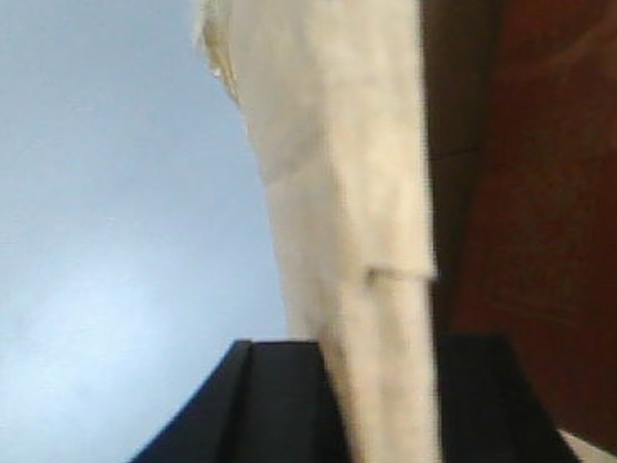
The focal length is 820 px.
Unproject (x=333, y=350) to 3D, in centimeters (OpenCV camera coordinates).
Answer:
(0.3, 1.3, 9.0)

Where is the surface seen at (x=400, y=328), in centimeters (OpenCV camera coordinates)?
(0.8, 0.9, 7.5)

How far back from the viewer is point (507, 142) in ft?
0.832

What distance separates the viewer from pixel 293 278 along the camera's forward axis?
13.9 centimetres

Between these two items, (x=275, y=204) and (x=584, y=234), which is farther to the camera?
(x=584, y=234)

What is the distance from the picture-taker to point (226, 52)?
22.2cm

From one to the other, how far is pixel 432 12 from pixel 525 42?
3.7cm

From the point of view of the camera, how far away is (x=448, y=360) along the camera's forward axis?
0.094m

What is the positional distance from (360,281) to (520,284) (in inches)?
6.94

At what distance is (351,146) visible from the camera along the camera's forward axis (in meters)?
0.071

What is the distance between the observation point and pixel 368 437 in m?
0.076

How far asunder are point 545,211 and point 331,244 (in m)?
0.165

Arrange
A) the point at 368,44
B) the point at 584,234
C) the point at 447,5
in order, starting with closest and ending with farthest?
the point at 368,44, the point at 584,234, the point at 447,5

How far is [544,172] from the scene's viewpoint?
0.235 meters

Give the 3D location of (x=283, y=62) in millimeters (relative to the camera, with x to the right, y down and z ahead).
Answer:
(-3, -22, 107)

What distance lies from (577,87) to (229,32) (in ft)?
0.344

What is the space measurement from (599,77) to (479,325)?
0.288ft

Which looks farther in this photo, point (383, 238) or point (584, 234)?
point (584, 234)

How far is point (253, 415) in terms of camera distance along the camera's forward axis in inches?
3.60

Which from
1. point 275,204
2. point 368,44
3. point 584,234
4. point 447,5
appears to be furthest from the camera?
point 447,5

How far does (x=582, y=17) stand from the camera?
0.225 meters
